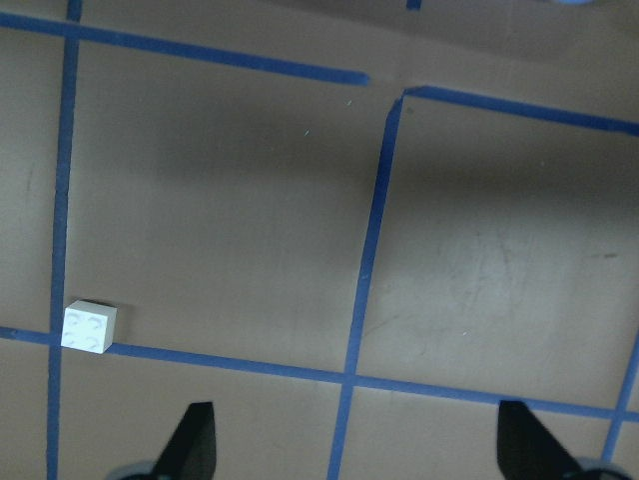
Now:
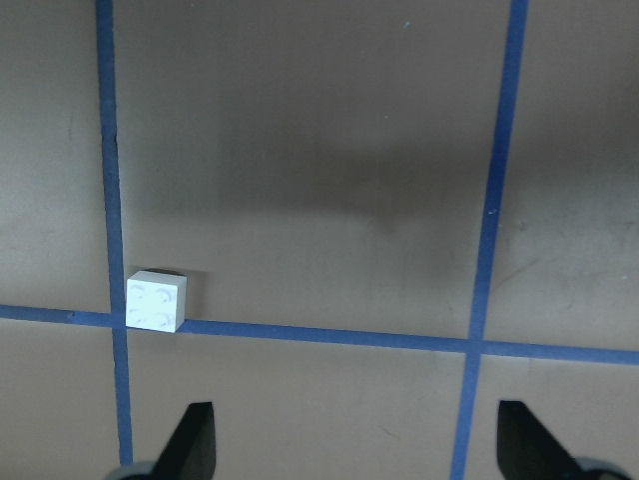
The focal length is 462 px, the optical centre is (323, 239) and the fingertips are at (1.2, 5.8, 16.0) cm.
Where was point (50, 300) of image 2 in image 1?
out of view
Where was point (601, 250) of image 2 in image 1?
[447, 312]
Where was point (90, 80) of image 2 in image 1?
[50, 146]
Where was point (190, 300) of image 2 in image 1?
[118, 327]
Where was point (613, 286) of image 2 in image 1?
[456, 340]
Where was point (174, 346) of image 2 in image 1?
[101, 365]
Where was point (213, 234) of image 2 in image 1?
[142, 274]
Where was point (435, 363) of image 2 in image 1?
[317, 391]
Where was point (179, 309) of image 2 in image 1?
[107, 334]
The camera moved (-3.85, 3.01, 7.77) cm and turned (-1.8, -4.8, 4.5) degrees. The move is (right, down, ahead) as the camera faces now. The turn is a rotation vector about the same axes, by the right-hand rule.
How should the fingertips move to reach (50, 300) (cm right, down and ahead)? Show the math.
Same point in image 1: out of view, so can't triangulate
Depth ≈ 31.2 cm
Right of the camera = (x - centre x) * depth / focal length = (50 - 323) * 31.2 / 462 = -18.4 cm
Down from the camera = (y - centre y) * depth / focal length = (300 - 239) * 31.2 / 462 = 4.1 cm
Offset = (right, down, depth) - fingertips = (-18.4, 4.1, 31.2) - (1.2, 5.8, 16.0) = (-19.6, -1.7, 15.2) cm
Is that point where the fingertips would close? no
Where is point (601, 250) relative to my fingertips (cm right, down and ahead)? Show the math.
Same point in image 1: (447, 312)
Lens distortion: small
Corrected for the turn = (447, 312) rotated by (1.8, 4.8, -4.5) degrees = (494, 287)
Disparity in x = 494 - 601 = -107 px
Pixels from centre = 494 - 323 = 171 px
Depth = (focal length * move right - pixels from centre * move ahead) / disparity = (462 * (-3.85) - 171 * 7.77) / (-107) = (-1778.7 - 1328.67) / (-107) = -3107.37 / (-107) = 29.0 cm
Right of the camera = (x - centre x) * depth / focal length = (601 - 323) * 29.0 / 462 = 17.5 cm
Down from the camera = (y - centre y) * depth / focal length = (250 - 239) * 29.0 / 462 = 0.7 cm
Offset = (right, down, depth) - fingertips = (17.5, 0.7, 29.0) - (1.2, 5.8, 16.0) = (16.3, -5.1, 13.0) cm
Is that point where the fingertips would close? no
